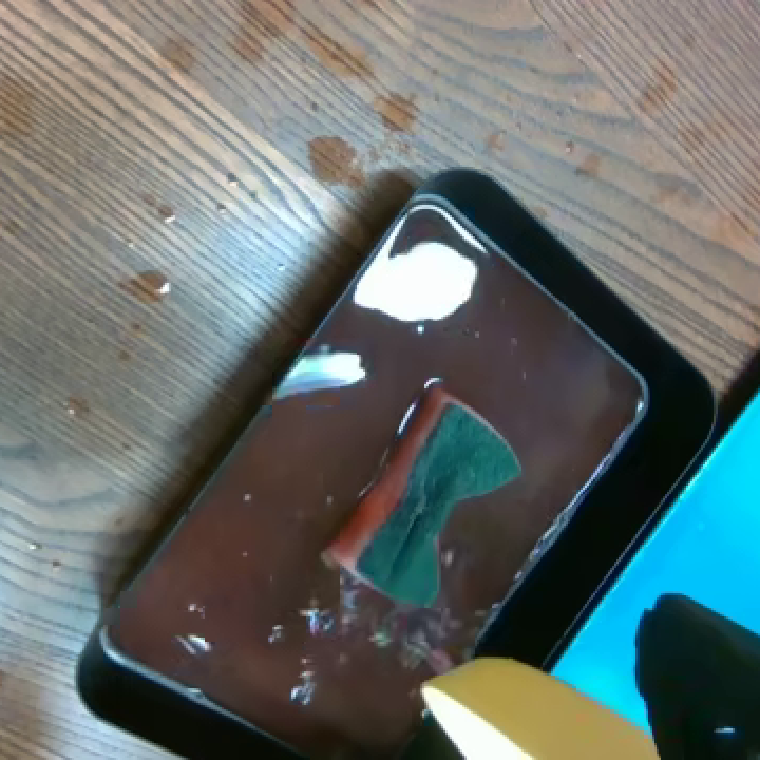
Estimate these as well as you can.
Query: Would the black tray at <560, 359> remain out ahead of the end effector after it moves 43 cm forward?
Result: no
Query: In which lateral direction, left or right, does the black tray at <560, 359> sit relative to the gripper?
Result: right
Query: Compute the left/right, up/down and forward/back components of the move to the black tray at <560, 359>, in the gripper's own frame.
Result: right 12.5 cm, down 6.8 cm, forward 23.9 cm
